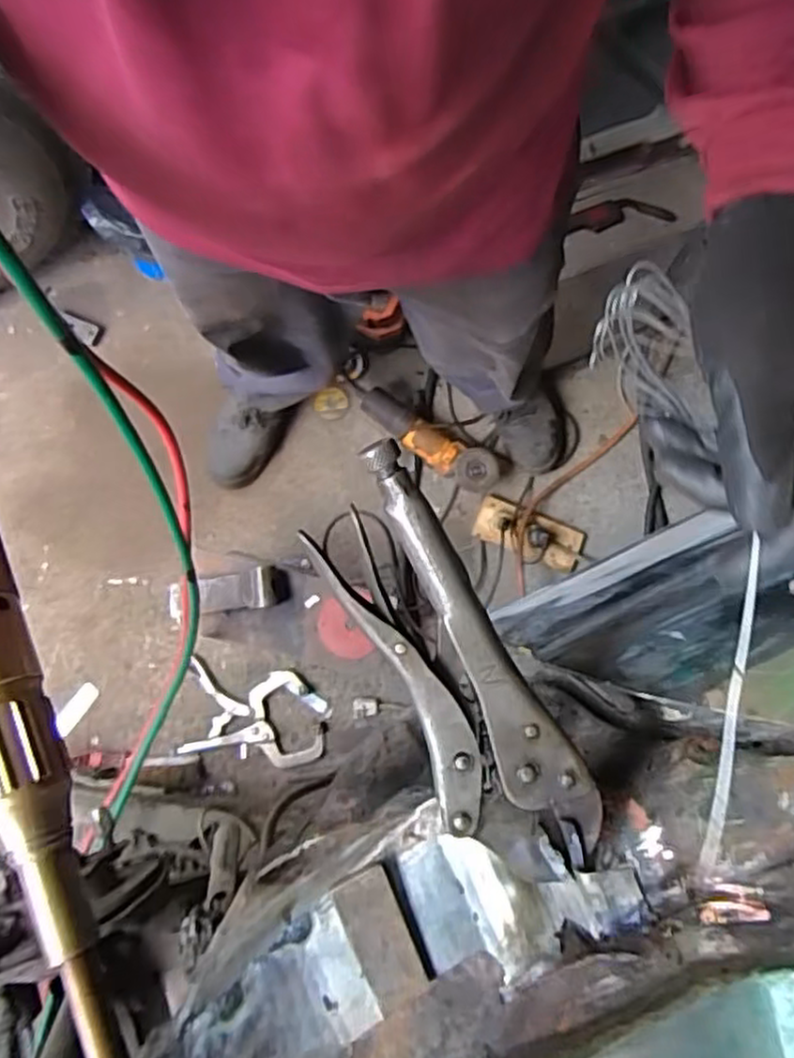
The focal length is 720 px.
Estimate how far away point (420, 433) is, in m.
1.297
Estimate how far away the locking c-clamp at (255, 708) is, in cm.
128.7
